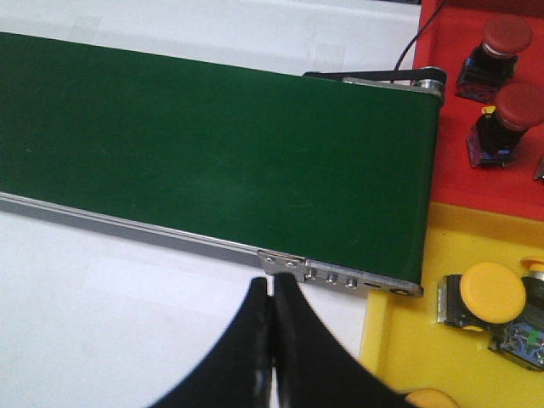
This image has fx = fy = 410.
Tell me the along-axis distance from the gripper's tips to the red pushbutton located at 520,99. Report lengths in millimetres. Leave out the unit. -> 206
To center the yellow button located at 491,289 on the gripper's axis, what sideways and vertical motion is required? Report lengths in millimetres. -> right: 134, down: 74
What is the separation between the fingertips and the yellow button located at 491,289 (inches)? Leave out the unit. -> 7.6
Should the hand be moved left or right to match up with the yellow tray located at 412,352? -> right
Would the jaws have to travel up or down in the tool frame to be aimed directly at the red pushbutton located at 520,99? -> up
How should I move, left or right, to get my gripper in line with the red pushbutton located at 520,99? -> right
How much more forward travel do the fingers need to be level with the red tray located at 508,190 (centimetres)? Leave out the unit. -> 23.8
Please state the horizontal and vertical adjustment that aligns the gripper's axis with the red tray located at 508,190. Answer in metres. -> right: 0.204, down: 0.052
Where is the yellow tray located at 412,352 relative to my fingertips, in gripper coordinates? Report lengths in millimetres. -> right: 106, down: 153, forward: 156
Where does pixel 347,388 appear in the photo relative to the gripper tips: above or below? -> below
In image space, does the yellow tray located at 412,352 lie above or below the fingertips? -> below
